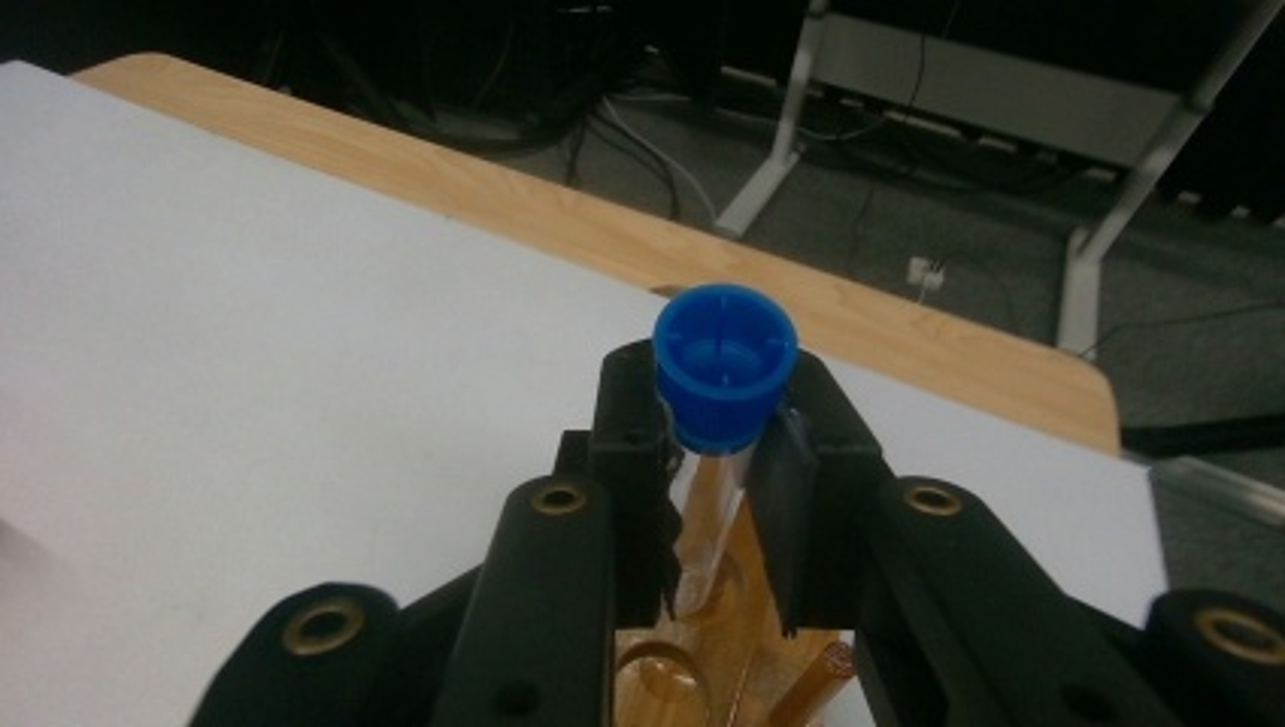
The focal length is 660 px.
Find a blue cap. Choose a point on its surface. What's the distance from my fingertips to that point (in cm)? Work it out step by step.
Where the fingertips would meet: at (693, 401), depth ≈ 11.2 cm
Blue cap: at (725, 340), depth ≈ 8.7 cm
Ahead = object depth - fingertip depth = 8.7 - 11.2 = -2.5 cm
Right of the fingertips ≈ 0.2 cm
Down from the fingertips ≈ -0.9 cm
Total distance = sqrt(ahead^2 + right^2 + down^2) = sqrt((-2.5)^2 + 0.2^2 + (-0.9)^2) = 2.7 cm
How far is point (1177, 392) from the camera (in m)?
1.279
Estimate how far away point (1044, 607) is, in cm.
5.3
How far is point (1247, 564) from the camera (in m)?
1.067
